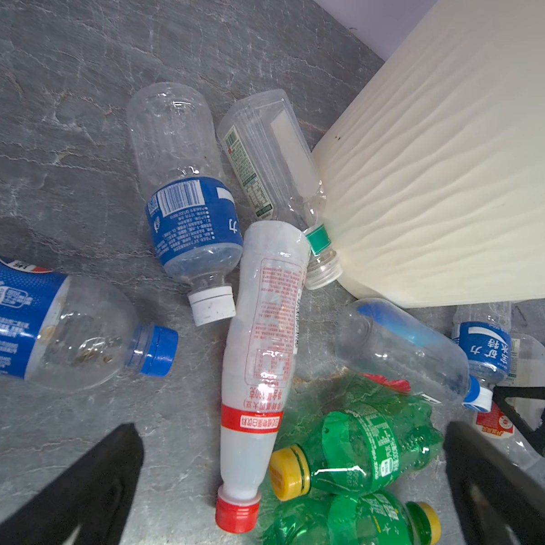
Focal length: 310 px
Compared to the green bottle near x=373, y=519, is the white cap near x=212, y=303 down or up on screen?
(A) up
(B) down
A
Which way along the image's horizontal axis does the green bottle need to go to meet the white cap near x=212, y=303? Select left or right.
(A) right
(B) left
B
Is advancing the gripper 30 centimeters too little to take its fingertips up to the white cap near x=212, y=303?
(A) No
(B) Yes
A
